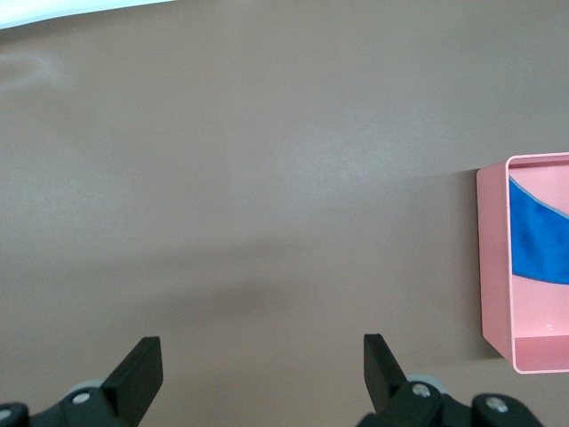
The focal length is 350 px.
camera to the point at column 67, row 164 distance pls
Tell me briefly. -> Depth: 61.6cm.
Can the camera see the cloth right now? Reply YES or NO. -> YES
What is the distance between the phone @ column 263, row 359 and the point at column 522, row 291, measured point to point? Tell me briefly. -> I can't tell, because I don't see any phone.
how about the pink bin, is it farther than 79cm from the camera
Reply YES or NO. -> NO
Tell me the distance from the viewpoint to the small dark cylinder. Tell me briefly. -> This image doesn't seem to have a small dark cylinder in it.
